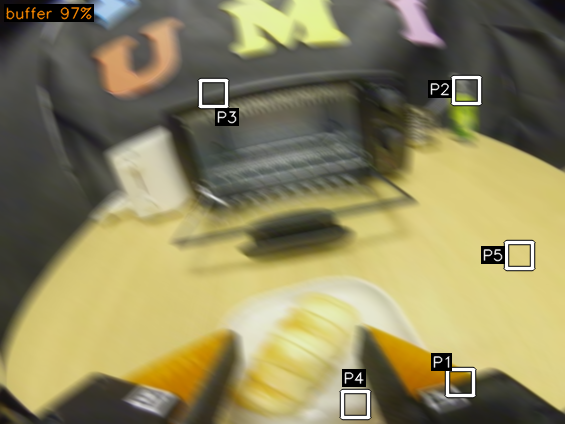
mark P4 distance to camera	11.0 cm
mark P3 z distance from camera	65.4 cm
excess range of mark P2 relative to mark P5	23.9 cm
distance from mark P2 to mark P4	66.8 cm
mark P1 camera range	5.5 cm
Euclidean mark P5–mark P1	20.8 cm
